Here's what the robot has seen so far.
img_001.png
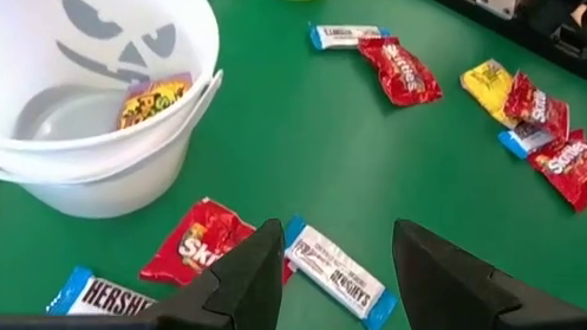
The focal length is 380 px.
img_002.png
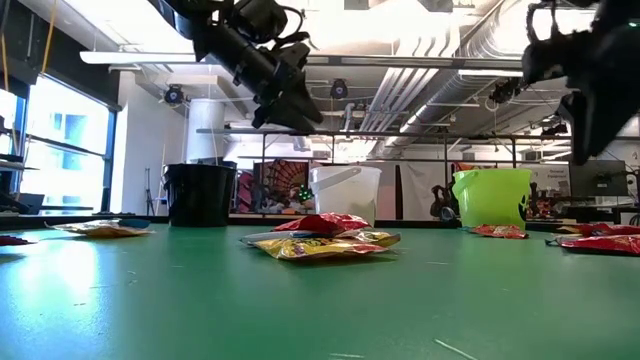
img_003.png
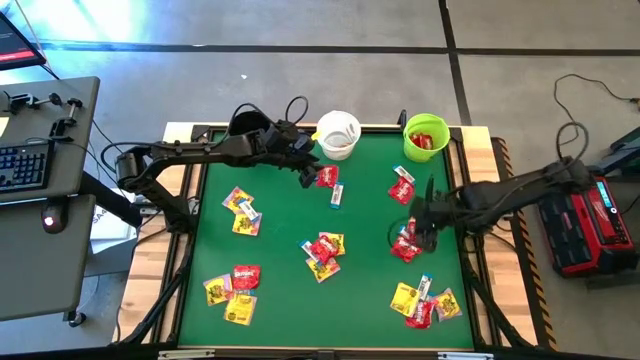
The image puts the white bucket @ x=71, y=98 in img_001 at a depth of 28.7 centimeters.
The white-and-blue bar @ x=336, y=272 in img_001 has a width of 3.1 centimeters.
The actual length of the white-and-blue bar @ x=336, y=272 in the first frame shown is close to 9.3 centimeters.
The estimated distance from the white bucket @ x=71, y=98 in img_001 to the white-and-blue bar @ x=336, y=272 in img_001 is 23.6 centimeters.
